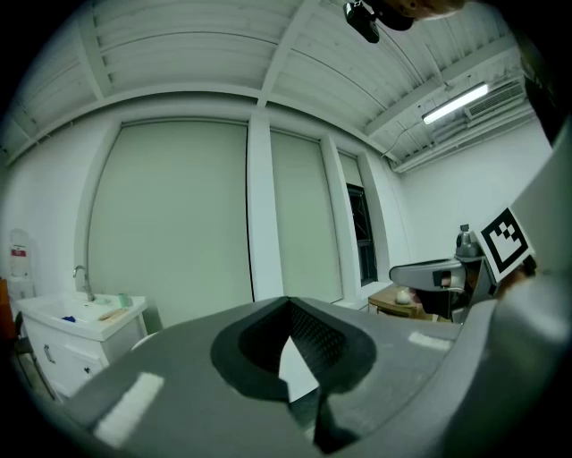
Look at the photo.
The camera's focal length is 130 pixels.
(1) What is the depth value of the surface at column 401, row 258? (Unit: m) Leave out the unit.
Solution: 1.83
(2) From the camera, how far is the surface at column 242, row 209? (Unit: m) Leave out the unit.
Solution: 1.11
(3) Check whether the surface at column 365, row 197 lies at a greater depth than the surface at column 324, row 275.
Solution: Yes
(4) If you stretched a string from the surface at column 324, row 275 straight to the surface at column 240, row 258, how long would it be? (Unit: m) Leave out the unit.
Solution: 0.87
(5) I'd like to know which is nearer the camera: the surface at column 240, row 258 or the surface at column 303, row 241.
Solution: surface at column 240, row 258
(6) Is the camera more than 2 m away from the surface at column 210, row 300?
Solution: No
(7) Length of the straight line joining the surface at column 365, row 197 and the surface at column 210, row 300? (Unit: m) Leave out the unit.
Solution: 2.35
